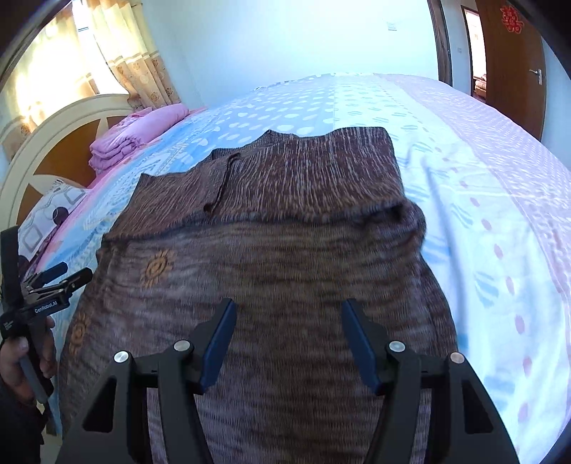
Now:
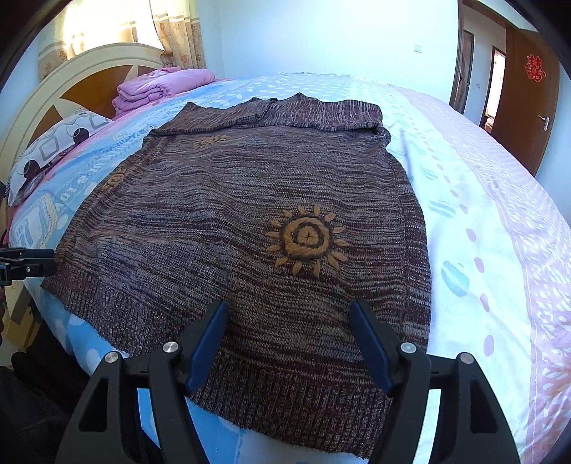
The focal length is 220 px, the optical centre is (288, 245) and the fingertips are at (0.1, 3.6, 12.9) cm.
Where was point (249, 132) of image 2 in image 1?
[200, 250]
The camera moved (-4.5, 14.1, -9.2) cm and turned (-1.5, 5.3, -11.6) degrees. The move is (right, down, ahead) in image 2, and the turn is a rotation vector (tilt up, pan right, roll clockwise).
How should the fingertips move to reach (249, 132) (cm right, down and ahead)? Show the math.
Same point in image 1: (200, 250)
Lens distortion: too large to triangulate
Depth by eye ≈ 27.7 cm
Right of the camera ≈ -5.4 cm
Down from the camera ≈ -15.8 cm
From the fingertips = (right, down, depth) - fingertips = (-5.4, -15.8, 27.7) - (0.1, 3.6, 12.9) = (-5.5, -19.4, 14.8) cm
Between the fingers? no
